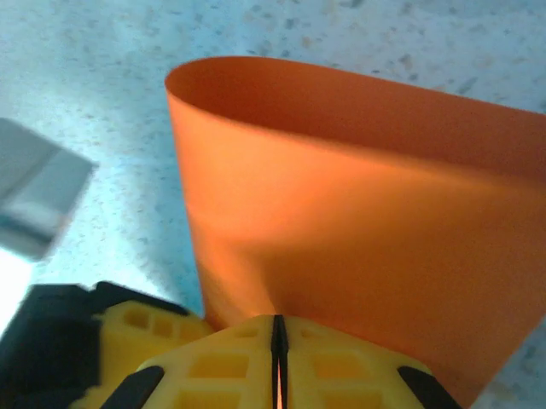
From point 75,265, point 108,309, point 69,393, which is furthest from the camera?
point 75,265

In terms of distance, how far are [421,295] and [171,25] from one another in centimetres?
13.4

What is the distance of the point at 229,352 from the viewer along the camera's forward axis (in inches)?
2.73

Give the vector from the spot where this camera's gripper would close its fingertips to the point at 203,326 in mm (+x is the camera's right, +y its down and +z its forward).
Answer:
(-32, 16, 49)

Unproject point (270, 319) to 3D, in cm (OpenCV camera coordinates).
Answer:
(-0.1, 2.8, 8.4)

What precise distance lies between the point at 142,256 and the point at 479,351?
169mm

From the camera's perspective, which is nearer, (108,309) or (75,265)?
(108,309)

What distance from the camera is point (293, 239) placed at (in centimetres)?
7.6

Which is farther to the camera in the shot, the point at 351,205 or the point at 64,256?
the point at 64,256

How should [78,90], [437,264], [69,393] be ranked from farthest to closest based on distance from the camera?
[78,90] → [69,393] → [437,264]

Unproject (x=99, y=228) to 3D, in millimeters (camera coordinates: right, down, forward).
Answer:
(-121, 14, 229)

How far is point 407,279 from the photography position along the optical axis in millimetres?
65

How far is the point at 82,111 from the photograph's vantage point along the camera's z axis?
0.21m

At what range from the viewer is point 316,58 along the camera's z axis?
9.0 cm

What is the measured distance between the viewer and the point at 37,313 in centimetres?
10.7

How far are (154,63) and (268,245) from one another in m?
0.11

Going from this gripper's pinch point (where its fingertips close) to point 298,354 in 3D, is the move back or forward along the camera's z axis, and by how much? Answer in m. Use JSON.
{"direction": "back", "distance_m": 0.026}

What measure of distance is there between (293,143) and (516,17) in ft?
0.15

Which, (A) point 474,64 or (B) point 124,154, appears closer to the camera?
(A) point 474,64

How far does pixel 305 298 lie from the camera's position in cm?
8.2

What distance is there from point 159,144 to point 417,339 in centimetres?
13.2

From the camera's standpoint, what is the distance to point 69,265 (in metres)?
0.30

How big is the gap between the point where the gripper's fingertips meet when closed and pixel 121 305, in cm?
6.9

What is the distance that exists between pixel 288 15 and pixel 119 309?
0.382 ft

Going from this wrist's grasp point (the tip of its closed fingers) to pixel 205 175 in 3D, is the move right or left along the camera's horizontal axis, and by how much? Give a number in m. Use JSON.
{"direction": "left", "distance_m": 0.018}

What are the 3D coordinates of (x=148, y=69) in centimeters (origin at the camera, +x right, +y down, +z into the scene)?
(-5.7, -6.3, 15.0)

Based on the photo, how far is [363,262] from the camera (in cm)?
6.9
